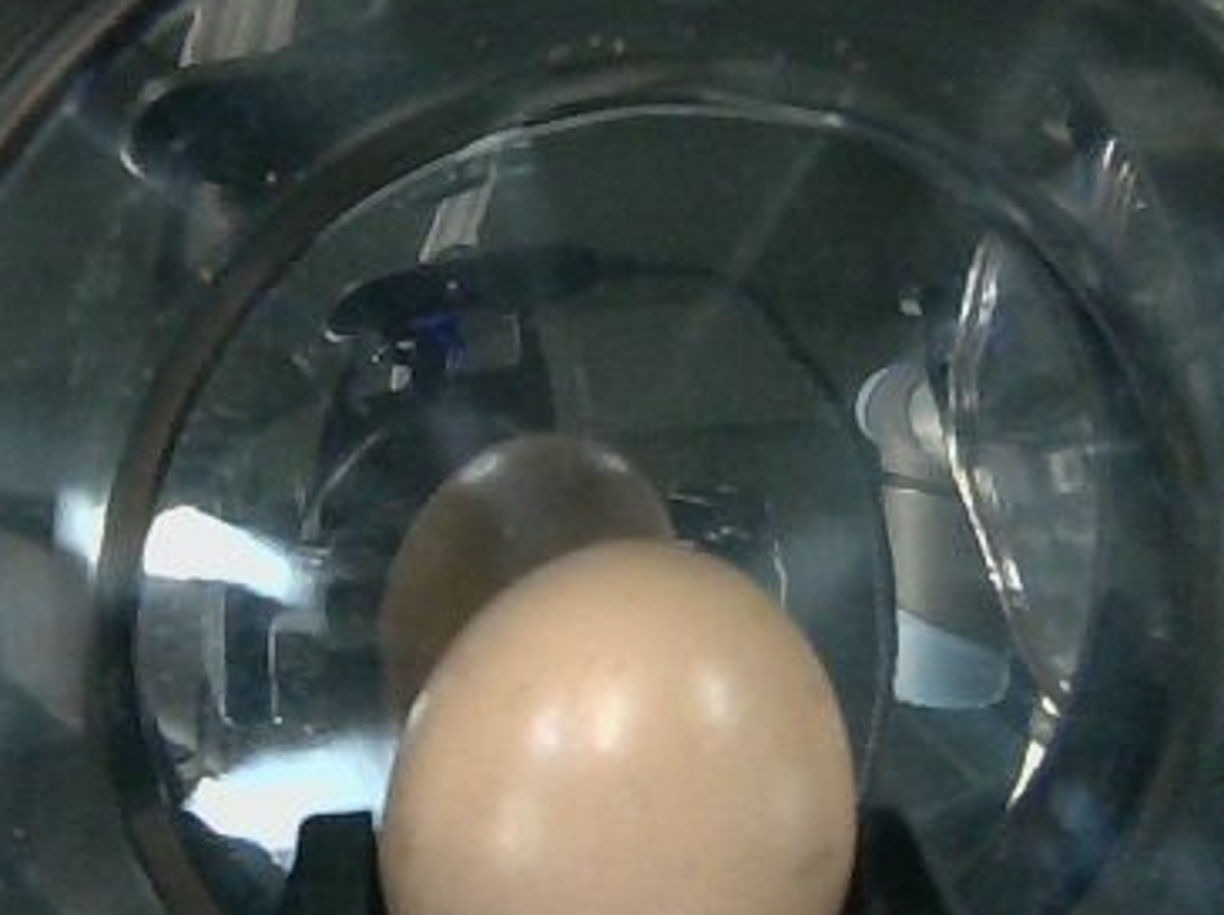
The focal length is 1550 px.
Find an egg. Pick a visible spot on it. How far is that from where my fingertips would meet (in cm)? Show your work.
Where the fingertips would meet: pixel (598, 904), depth: about 16.0 cm
Egg: pixel (622, 792), depth: about 13.0 cm
Ahead = object depth - fingertip depth = 13.0 - 16.0 = -3.0 cm
Right of the fingertips: about 0.0 cm
Down from the fingertips: about -2.0 cm
Straight-line distance = sqrt(ahead^2 + right^2 + down^2) = sqrt((-3.0)^2 + 0.0^2 + (-2.0)^2) = 3.6 cm
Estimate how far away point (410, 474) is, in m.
0.17
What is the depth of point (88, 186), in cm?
16.1
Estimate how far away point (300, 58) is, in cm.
16.3
